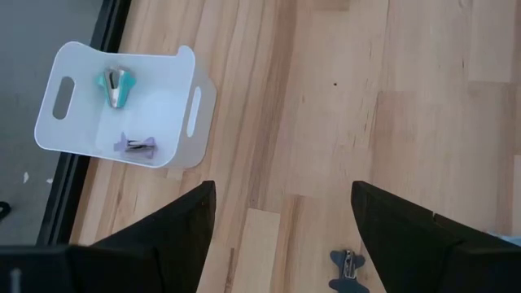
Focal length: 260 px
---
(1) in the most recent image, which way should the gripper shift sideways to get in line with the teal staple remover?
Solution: Left
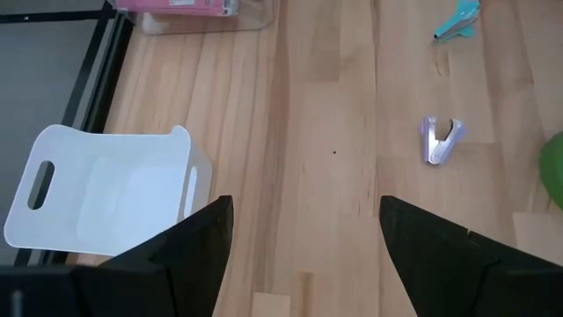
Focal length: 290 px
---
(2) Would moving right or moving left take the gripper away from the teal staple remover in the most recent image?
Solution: Left
